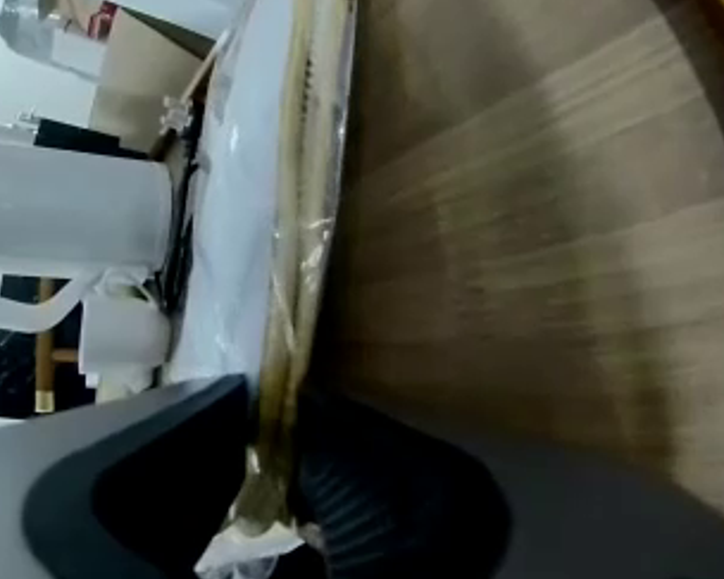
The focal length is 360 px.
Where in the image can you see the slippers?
(253,148)

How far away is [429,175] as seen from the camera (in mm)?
110

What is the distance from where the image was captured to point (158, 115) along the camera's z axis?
0.676m

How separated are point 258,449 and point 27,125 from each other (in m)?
3.523

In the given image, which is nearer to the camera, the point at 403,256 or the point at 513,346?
the point at 513,346

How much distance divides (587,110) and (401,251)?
0.222ft

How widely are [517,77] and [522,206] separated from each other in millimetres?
35

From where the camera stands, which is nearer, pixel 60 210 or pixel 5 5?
pixel 60 210

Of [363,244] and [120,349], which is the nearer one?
[363,244]

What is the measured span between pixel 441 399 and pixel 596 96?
0.294 feet

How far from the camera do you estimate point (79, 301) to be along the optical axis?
0.306m

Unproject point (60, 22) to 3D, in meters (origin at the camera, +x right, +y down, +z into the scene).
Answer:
(-1.009, -0.884, 0.731)

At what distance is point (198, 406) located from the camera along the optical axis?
3.50 inches

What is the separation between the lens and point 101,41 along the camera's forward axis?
80.7 centimetres

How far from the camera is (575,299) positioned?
82 millimetres

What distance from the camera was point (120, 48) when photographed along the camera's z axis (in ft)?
1.645

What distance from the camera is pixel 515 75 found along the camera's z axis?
86 mm

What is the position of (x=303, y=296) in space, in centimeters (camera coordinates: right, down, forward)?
(-1.8, 0.3, 11.4)
